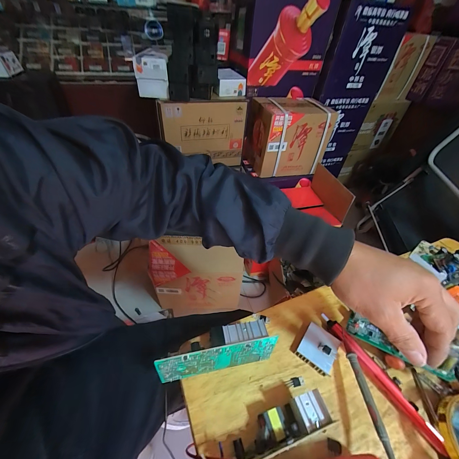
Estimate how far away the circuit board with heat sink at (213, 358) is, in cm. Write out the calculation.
Endpoints: (154, 364), (277, 335)
Physical size ≈ 16.4 cm
Apparent size = √((277 − 154)² + (364 − 335)²) = 126 px
Focal length ≈ 230 px
Depth = focal length × physical size / apparent size = 230 × 16.4 / 126 = 29.9 cm
